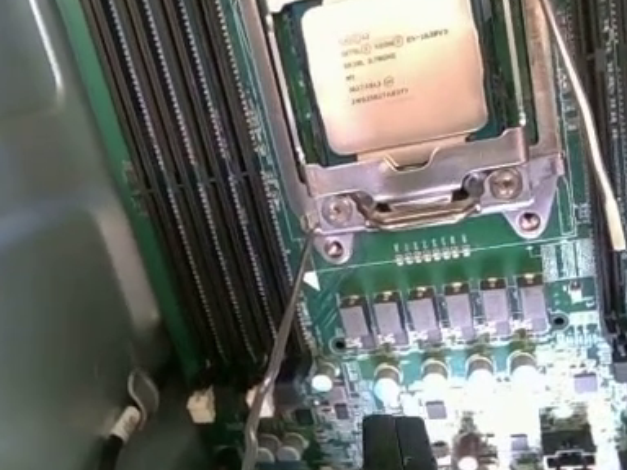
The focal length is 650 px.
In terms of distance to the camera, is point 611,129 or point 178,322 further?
point 178,322

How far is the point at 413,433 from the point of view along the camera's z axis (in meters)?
0.14

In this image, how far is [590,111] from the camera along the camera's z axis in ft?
0.52

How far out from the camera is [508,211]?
17.4 centimetres

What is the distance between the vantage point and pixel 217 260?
200 millimetres

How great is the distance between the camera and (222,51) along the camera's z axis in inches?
6.92

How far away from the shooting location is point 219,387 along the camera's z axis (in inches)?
7.95

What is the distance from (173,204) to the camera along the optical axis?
0.20 metres

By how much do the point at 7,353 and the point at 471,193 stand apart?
12.5cm

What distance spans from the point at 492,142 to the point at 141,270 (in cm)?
11.8

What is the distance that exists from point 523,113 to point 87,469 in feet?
0.50

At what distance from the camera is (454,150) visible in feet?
0.55

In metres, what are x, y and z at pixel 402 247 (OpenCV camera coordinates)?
(0.026, 0.004, 0.186)

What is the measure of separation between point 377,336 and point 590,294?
0.208 feet

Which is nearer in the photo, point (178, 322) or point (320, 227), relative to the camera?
point (320, 227)

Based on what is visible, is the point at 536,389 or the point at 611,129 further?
the point at 536,389

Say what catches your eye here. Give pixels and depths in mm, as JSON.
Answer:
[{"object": "cpu", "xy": [397, 64], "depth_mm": 162}]

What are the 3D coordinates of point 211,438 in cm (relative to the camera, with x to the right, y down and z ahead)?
(-3.6, 7.3, 22.9)
